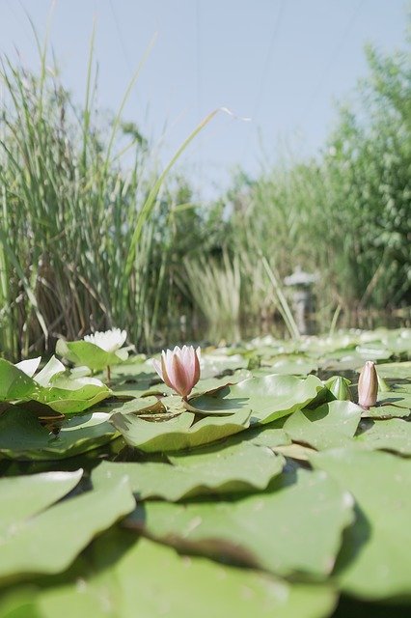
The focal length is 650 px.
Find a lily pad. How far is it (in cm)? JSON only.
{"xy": [198, 472], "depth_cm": 63.5}
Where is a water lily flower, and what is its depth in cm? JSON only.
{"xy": [179, 369], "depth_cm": 84.3}
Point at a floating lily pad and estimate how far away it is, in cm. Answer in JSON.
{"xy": [260, 526], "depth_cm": 53.3}
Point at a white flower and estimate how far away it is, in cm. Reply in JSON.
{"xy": [108, 339], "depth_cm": 117.0}
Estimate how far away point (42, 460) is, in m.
0.710
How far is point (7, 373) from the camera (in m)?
0.816
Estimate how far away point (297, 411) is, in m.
0.795
